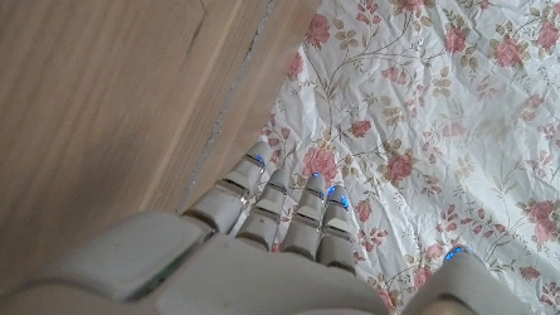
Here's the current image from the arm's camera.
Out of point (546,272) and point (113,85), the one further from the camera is point (546,272).
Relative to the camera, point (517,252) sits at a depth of 21.5 inches.
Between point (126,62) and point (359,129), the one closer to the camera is point (126,62).
